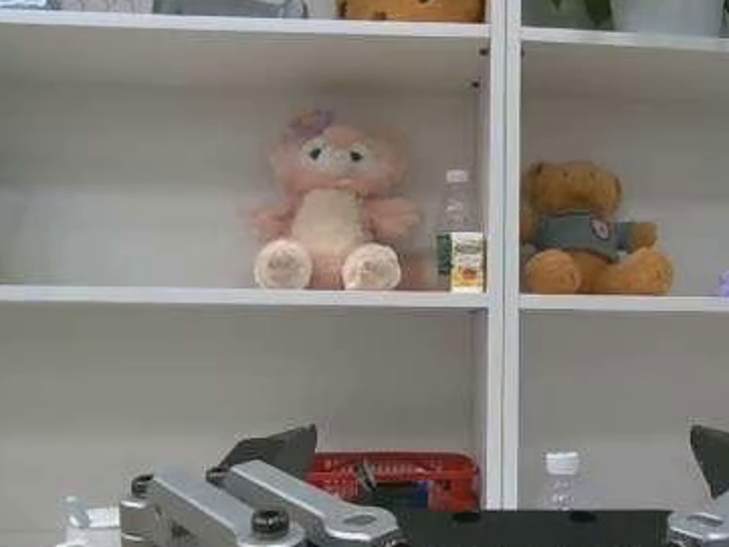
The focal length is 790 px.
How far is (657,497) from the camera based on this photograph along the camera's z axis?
118.0 cm

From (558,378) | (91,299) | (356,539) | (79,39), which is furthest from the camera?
(558,378)

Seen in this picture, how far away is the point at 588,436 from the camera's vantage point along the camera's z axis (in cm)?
119.1

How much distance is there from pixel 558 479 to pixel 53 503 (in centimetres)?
78.3

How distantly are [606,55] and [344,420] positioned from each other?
65.3 centimetres

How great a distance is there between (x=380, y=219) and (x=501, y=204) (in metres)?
0.199

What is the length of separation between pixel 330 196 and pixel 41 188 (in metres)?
0.458

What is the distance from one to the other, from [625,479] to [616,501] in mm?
36

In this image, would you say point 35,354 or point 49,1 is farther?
point 35,354

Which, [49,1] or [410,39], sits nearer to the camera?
[410,39]

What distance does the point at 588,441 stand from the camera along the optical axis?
1187 millimetres

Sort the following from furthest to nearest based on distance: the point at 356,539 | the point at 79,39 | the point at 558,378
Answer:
1. the point at 558,378
2. the point at 79,39
3. the point at 356,539

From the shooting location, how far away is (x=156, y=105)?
1255mm

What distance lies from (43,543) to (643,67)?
41.79 inches

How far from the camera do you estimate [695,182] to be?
4.012 ft

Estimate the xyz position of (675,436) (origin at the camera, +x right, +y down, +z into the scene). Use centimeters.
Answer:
(48.5, 25.6, 118.4)

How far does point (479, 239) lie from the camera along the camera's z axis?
1014mm

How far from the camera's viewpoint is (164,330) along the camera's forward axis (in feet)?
4.026

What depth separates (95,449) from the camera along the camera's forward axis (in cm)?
121.8

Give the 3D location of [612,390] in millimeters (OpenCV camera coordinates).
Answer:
(388, 183, 1196)

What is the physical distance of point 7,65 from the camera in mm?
1193

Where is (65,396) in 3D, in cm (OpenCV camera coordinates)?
(-43.4, 18.1, 122.5)
